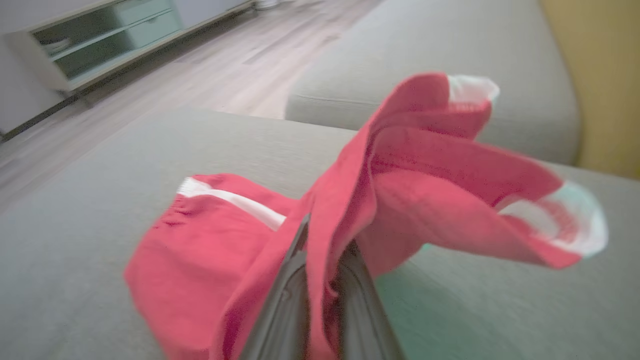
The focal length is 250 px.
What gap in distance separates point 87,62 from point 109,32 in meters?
0.253

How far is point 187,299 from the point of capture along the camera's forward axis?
0.163m

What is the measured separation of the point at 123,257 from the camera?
0.247 meters

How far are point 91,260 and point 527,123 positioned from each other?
24.07 inches

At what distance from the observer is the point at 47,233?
298 mm

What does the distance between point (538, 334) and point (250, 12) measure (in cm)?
363.2

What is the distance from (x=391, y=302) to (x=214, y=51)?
2.441 meters

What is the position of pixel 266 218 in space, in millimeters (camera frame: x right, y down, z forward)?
(-43, 15, 195)

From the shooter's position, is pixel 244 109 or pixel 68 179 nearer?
pixel 68 179

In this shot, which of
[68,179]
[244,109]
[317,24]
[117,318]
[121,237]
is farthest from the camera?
[317,24]

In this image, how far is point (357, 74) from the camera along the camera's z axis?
0.505 meters

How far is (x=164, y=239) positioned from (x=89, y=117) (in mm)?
1971

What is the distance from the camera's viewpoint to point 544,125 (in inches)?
14.64

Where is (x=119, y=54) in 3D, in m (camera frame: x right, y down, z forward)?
(-1.463, -1.060, 1.721)

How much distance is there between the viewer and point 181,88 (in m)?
1.567

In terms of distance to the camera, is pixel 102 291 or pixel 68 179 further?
pixel 68 179

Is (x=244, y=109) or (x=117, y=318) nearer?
(x=117, y=318)

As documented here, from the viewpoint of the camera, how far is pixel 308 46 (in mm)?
1743

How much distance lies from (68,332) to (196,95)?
1541 mm

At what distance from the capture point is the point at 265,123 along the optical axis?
1.320 feet

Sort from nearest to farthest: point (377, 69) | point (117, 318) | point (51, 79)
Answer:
point (117, 318)
point (377, 69)
point (51, 79)

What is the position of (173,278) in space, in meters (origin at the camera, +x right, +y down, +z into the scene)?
(-0.104, 0.056, 0.172)

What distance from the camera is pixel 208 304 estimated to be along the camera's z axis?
16.0 cm
